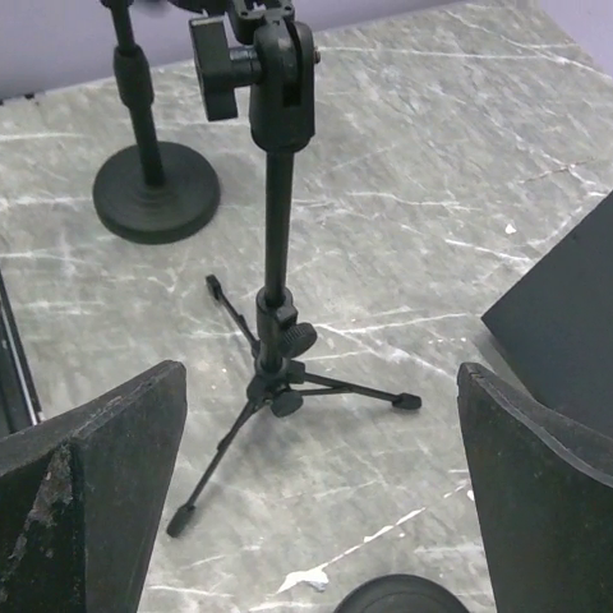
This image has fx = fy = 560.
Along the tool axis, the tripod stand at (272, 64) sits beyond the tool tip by 0.08 m.
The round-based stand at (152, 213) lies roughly 0.37 m from the fingertips.
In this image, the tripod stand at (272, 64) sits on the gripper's left.
